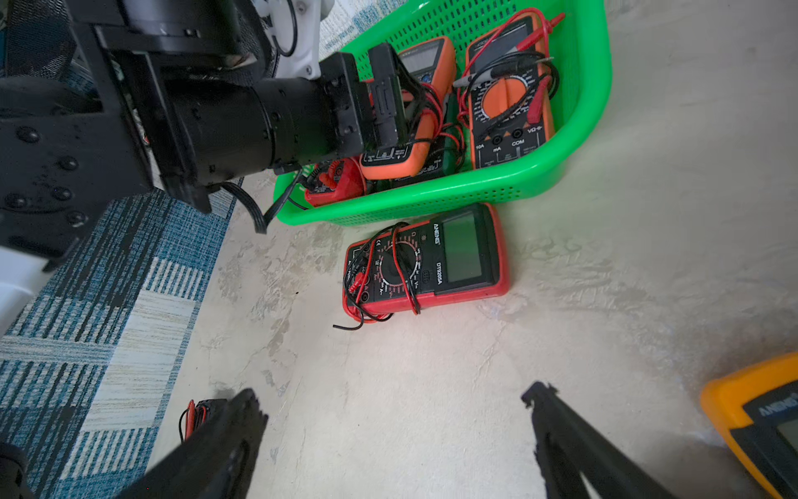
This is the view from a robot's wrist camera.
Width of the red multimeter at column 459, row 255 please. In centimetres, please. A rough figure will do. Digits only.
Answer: 9
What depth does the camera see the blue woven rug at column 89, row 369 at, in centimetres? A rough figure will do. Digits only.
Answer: 54
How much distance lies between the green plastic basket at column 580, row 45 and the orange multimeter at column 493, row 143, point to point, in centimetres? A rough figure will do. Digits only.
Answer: 10
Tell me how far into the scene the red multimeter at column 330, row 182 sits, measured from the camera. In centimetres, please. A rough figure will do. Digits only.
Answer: 33
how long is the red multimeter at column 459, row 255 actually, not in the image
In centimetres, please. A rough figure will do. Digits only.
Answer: 15
